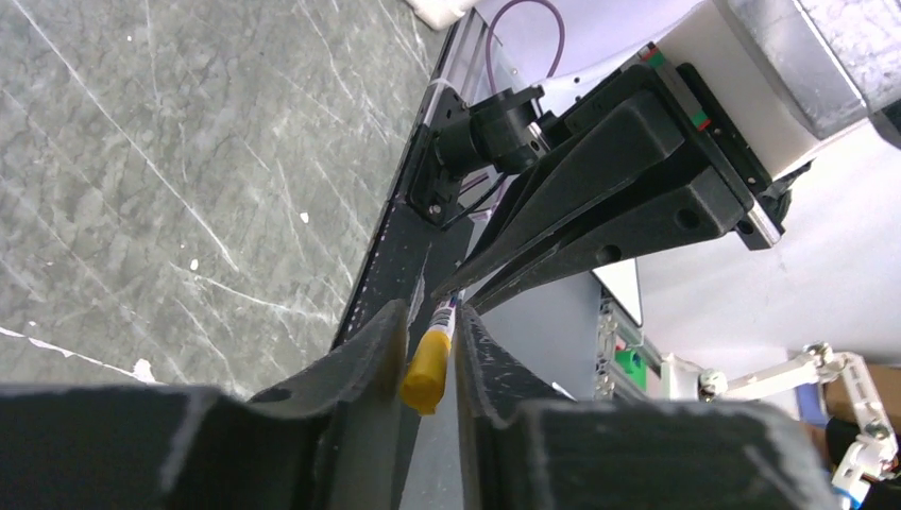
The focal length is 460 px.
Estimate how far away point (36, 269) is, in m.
0.270
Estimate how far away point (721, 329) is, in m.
1.881
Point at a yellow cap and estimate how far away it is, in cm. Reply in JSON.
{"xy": [426, 372], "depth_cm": 12.6}
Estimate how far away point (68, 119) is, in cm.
29.6
